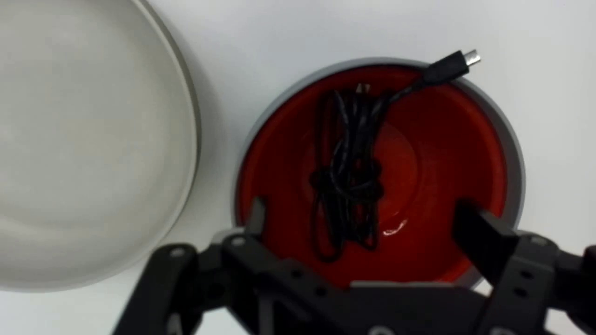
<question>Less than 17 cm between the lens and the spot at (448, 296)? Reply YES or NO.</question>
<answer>YES</answer>
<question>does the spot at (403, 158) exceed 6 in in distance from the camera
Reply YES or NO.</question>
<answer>YES</answer>
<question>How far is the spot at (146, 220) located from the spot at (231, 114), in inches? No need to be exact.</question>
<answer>4 in</answer>
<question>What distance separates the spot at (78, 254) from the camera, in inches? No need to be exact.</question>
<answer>10 in</answer>
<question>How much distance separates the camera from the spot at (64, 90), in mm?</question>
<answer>231 mm</answer>
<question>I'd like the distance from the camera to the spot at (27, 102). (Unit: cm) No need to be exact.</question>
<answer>23 cm</answer>
